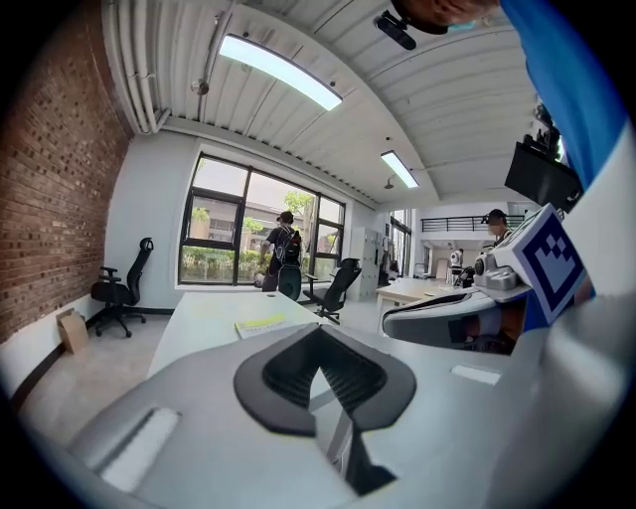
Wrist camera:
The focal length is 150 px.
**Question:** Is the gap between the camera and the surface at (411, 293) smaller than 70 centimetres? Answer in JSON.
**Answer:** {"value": false}

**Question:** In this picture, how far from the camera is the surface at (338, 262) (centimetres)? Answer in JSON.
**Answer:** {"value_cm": 401.4}

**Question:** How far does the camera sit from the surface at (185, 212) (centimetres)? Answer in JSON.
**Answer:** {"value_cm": 187.0}

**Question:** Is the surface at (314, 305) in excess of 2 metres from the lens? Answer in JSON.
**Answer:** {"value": true}

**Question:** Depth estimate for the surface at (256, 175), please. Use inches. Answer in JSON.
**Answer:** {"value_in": 102.4}

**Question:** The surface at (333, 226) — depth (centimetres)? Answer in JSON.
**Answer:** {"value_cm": 382.0}

